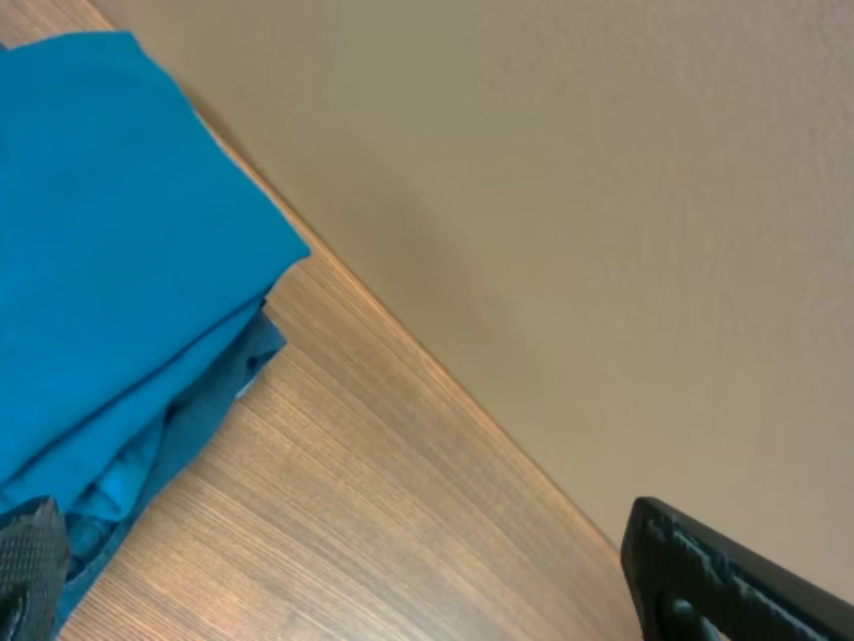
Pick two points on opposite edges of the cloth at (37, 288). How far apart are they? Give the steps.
Actual size ~ 21.9 cm
Opposite edges: (6, 51), (66, 510)
Size in pixels = sqrt((66 - 6)**2 + (510 - 51)**2) = 463 px
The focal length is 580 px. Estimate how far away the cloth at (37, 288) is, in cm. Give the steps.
Depth = focal length * actual size / size in pixels = 580 * 21.9 / 463 = 27.4 cm
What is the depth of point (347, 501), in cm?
51.4
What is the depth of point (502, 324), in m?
0.514
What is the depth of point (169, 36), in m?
0.463
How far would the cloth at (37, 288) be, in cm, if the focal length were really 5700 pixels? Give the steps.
Depth = focal length * actual size / size in pixels = 5700 * 21.9 / 463 = 269.6 cm
